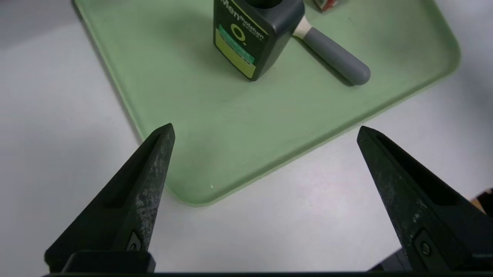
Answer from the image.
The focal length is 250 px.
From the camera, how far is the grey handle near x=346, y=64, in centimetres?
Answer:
It's 26.5 cm away.
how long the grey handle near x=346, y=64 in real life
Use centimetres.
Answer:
It's about 8.3 cm long.
